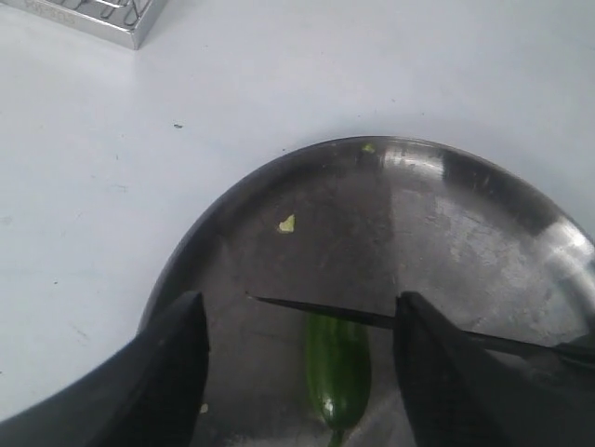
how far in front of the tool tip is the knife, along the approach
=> 100 mm
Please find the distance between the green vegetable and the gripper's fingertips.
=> 94 mm
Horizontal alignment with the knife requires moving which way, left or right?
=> right
